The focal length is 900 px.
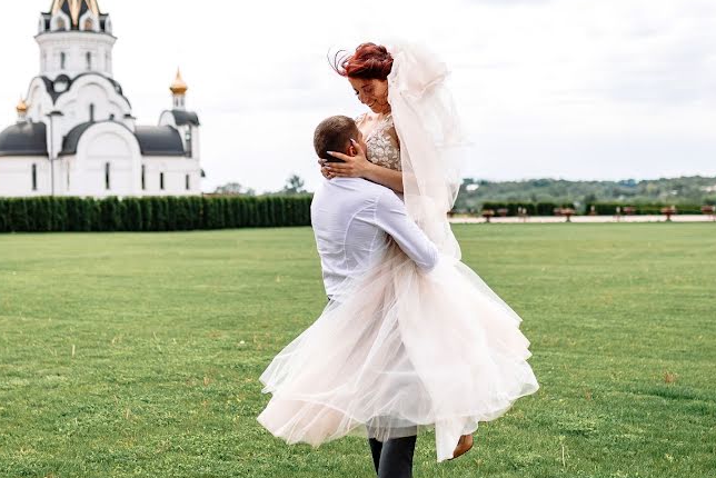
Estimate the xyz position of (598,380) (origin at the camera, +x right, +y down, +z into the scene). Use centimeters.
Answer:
(194, 114, 734)

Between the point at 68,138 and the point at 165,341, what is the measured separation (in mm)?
65657

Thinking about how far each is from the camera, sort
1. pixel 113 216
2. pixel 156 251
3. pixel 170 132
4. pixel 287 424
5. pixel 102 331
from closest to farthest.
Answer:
pixel 287 424 < pixel 102 331 < pixel 156 251 < pixel 113 216 < pixel 170 132

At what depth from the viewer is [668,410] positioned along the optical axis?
6.34m

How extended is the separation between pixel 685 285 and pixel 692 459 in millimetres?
10371

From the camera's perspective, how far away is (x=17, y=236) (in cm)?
3944

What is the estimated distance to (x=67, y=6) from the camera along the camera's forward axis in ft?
236

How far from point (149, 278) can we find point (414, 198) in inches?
523

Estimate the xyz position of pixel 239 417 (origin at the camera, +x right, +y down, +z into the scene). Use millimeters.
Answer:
(-816, 1229, 6237)

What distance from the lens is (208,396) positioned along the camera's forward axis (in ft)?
22.6

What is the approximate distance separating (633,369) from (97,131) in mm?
66282

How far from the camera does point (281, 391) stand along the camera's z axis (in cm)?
414

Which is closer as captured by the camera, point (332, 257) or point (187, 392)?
point (332, 257)

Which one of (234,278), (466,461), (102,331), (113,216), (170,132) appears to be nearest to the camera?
(466,461)

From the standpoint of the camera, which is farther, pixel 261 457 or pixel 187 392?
pixel 187 392

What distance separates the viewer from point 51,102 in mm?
70565

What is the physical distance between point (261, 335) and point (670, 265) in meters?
12.2

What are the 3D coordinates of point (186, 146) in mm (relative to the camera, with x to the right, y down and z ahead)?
(-14884, -8047, 77796)

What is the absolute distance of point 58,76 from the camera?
7226 centimetres

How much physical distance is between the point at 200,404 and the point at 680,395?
11.7ft

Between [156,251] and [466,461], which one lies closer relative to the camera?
[466,461]

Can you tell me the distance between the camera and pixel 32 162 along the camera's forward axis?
233 feet

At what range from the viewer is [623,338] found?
948 cm
